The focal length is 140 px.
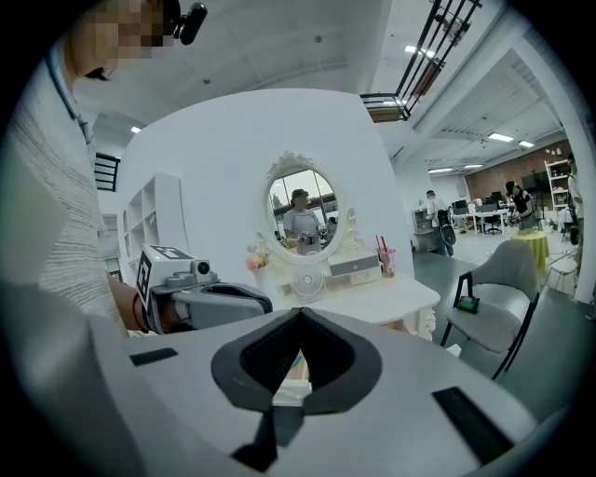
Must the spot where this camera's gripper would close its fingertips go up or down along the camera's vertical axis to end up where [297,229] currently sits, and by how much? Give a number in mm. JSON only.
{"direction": "up", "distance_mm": 117}

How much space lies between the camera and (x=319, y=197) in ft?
2.872

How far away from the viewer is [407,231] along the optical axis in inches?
30.22

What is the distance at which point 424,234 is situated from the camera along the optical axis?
9.673ft

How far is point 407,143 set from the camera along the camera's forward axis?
6.834 ft

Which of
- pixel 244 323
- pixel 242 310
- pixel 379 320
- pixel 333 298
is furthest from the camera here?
pixel 333 298

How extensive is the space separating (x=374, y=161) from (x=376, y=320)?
87.8cm

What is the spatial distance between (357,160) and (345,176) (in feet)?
0.457

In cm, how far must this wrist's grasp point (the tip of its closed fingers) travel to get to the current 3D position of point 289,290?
70.9

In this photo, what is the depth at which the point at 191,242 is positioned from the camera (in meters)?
1.033

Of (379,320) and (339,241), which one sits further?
(339,241)

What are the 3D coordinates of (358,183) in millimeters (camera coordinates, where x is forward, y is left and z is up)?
(785, -354, 340)

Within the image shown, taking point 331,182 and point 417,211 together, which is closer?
point 331,182

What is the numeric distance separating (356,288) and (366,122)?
108.4 cm

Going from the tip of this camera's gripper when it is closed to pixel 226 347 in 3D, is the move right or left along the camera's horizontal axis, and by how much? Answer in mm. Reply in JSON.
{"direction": "left", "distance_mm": 25}

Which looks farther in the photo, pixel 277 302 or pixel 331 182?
pixel 331 182

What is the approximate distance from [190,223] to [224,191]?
453 millimetres

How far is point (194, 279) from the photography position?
15.4cm

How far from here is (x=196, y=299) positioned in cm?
10.9

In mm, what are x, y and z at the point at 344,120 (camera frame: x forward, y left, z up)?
(779, -300, 817)

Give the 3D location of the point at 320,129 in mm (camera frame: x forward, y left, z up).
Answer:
(800, -136, 739)

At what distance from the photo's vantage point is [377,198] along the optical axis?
777 millimetres

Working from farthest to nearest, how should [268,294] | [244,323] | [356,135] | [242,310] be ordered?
[356,135]
[268,294]
[242,310]
[244,323]

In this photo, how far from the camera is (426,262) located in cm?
243.0

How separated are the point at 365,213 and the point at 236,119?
1.246m

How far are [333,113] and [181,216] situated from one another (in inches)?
58.47

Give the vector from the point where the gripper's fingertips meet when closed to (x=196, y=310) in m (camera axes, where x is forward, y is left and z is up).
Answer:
(0.000, 0.092, -0.015)
